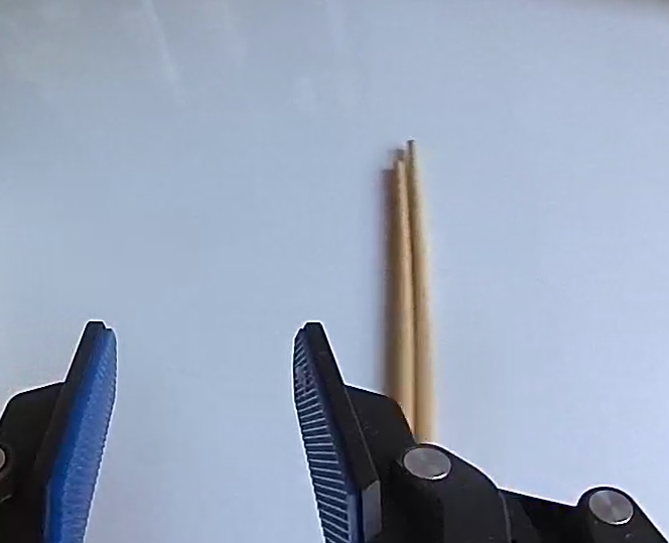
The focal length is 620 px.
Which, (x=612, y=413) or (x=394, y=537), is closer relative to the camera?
(x=394, y=537)

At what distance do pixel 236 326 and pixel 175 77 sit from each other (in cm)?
18.5

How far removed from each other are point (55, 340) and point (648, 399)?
0.781ft

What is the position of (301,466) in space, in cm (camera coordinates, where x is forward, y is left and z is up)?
(20.6, 0.9, -6.7)

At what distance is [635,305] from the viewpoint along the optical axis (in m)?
0.229

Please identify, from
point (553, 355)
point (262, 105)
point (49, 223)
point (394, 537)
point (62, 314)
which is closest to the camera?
point (394, 537)

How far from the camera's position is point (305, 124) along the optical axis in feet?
1.023

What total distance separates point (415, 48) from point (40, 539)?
33.2cm

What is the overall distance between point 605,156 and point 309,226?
148 mm

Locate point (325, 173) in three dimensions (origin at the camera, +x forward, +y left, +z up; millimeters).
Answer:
(289, 4, 45)

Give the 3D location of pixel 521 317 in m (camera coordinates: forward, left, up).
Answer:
(0.233, -0.073, -0.019)

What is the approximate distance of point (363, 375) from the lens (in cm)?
22.5

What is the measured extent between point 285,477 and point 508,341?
9.5 cm

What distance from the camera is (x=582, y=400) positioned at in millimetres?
209

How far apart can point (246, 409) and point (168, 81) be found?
219 mm

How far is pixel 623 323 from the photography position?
0.741 feet

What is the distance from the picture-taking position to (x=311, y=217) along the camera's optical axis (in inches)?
10.74

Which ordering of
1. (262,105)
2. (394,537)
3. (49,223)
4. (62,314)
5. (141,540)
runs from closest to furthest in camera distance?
(394,537) → (141,540) → (62,314) → (49,223) → (262,105)

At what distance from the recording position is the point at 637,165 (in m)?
0.272

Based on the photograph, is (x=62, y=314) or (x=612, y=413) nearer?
(x=612, y=413)

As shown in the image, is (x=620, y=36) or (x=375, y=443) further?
(x=620, y=36)

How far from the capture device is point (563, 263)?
0.804ft

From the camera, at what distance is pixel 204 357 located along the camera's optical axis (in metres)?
0.235
